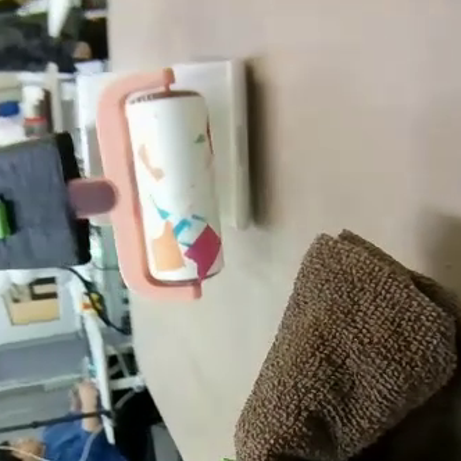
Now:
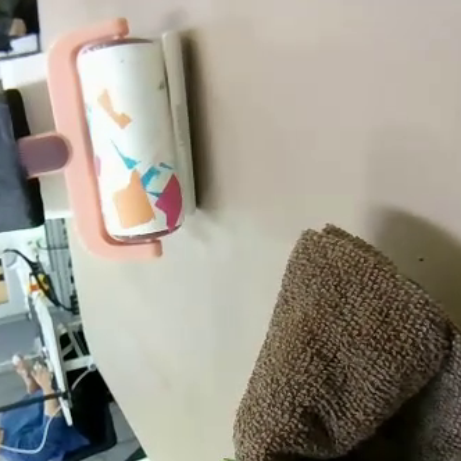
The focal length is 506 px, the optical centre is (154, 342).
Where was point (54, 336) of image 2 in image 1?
[103, 356]
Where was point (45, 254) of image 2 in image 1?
[100, 274]
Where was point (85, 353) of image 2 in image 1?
[132, 373]
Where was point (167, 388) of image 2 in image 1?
[214, 403]
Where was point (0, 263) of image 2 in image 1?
[55, 281]
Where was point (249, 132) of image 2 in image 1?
[307, 152]
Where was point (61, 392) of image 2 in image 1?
[105, 410]
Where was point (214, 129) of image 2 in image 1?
[275, 150]
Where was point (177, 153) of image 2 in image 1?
[239, 170]
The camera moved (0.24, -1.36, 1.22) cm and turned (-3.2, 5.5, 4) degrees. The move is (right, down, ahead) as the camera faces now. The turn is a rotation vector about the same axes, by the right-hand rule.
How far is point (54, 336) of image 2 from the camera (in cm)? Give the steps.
In image 1: (103, 356)
Lens distortion: small
Without the rotation = (103, 356) rotated by (3.2, -5.5, -4) degrees = (53, 333)
Parallax in y = 333 - 336 = -3 px, too small to triangulate
Depth by eye ≈ 223.1 cm
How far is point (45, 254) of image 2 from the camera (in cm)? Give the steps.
In image 1: (100, 274)
Lens distortion: small
Without the rotation = (100, 274) rotated by (3.2, -5.5, -4) degrees = (44, 249)
Parallax in y = 249 - 254 = -5 px, too small to triangulate
Depth by eye ≈ 197.8 cm
